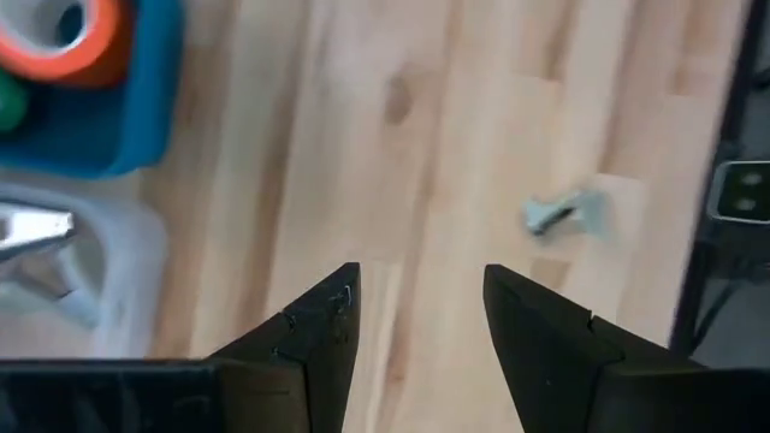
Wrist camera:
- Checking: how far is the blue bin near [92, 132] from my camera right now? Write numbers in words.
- twenty-three centimetres
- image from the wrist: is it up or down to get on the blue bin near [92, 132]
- up
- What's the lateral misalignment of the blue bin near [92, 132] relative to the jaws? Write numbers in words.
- left: nineteen centimetres
